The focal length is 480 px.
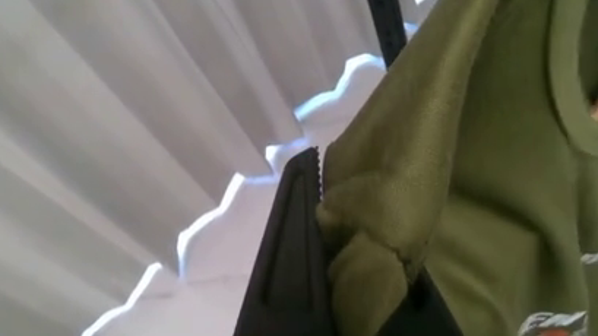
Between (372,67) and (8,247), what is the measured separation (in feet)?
4.07

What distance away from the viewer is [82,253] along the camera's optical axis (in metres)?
1.26

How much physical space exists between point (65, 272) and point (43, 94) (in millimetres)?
505

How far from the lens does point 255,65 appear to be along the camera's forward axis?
133.0 centimetres

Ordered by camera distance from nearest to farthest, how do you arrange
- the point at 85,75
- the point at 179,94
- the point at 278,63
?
1. the point at 85,75
2. the point at 179,94
3. the point at 278,63

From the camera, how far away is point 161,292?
1.41 m

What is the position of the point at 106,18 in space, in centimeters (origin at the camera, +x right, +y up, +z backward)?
(-43.0, 33.3, -104.1)

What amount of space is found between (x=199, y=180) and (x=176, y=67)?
371mm

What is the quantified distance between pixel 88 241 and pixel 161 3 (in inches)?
25.77

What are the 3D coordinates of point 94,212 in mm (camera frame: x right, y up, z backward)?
(-539, -118, -1224)

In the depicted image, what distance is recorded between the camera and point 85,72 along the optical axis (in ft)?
3.48

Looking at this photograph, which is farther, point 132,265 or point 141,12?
point 132,265

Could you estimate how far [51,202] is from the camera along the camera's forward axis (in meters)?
1.15

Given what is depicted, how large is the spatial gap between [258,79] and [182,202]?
0.43 metres

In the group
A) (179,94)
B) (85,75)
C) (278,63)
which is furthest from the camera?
(278,63)

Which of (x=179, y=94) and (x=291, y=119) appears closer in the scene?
(x=179, y=94)

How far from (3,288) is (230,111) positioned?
0.74 m

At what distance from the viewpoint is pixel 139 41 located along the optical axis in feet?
3.65

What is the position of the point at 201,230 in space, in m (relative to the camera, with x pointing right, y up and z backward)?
(-0.314, -0.199, -1.502)

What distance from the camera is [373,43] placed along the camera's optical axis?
5.451ft

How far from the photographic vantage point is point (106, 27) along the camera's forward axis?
1050 millimetres

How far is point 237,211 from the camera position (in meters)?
1.50

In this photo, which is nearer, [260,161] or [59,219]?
[59,219]
